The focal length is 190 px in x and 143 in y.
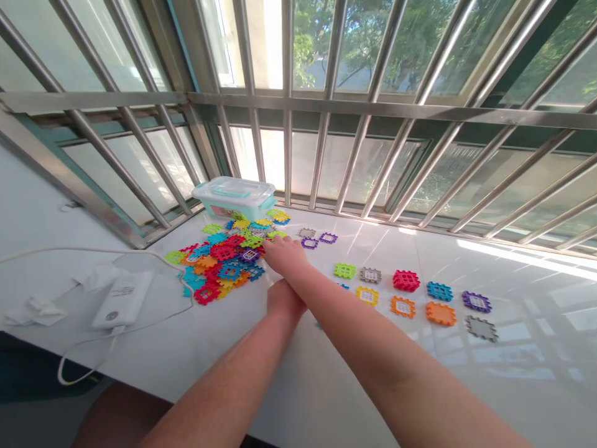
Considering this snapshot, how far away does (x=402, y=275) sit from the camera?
18.61 inches

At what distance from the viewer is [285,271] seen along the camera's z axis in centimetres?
41.3

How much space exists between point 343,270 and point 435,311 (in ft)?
0.734

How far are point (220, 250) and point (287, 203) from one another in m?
0.342

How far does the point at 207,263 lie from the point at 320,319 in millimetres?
346

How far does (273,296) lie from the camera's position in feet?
1.343

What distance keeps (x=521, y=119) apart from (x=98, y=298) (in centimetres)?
101.1

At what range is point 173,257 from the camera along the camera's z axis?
53.8cm

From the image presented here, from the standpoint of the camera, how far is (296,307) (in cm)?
37.6

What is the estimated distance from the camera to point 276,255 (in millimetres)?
438

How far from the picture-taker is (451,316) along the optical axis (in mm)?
413

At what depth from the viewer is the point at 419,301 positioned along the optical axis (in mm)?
449

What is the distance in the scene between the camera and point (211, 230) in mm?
634

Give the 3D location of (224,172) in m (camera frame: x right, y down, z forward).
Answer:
(-0.306, -0.282, 0.808)

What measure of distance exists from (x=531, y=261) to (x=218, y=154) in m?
1.223

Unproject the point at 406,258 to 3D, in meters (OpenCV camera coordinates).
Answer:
(0.329, 0.138, 0.581)

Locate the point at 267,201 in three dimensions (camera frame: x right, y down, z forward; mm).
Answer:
(-103, -98, 644)

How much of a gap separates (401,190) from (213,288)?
67.7 cm
